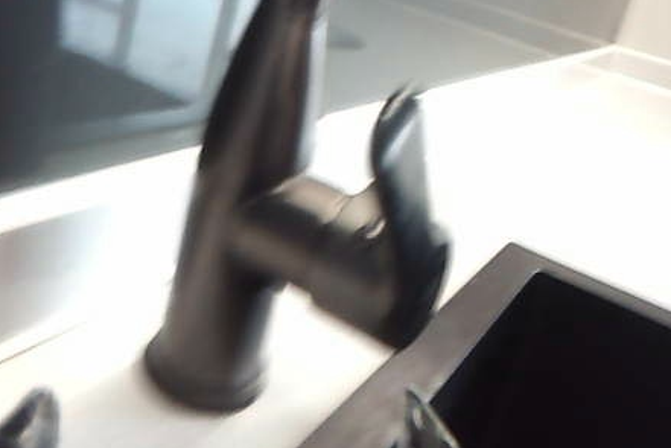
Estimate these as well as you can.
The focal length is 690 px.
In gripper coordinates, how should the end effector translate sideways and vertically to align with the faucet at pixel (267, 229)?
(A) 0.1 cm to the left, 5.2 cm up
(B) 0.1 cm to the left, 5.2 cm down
(B)
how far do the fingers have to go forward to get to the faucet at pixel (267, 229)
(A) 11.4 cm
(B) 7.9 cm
(A)
